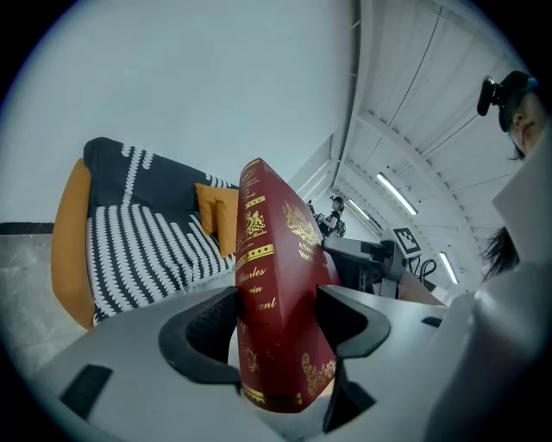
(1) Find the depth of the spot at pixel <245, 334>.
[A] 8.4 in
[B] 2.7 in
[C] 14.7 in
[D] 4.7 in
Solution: B
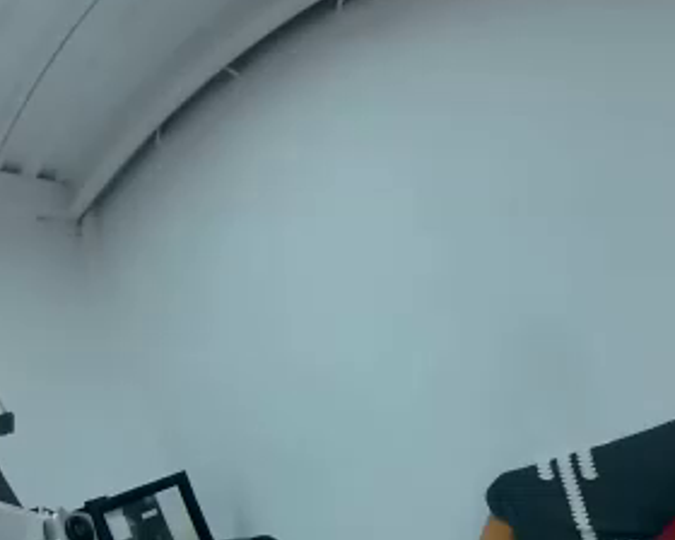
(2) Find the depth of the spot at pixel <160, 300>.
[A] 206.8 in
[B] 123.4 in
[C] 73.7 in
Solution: C
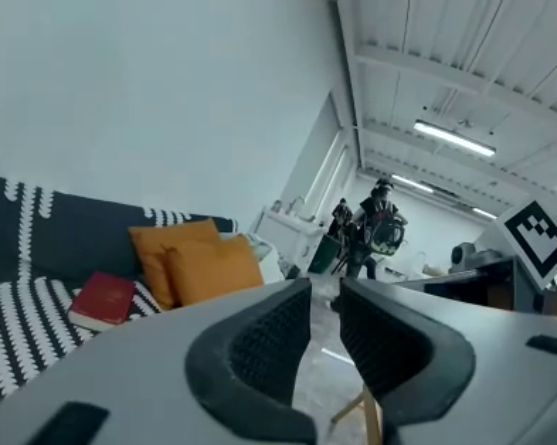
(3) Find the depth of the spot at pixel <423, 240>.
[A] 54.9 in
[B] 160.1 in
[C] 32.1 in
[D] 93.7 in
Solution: B
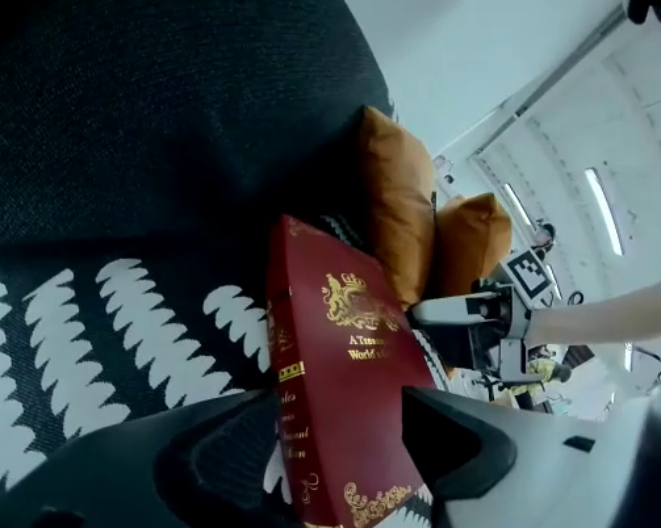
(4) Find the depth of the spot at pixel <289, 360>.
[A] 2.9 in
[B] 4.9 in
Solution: B
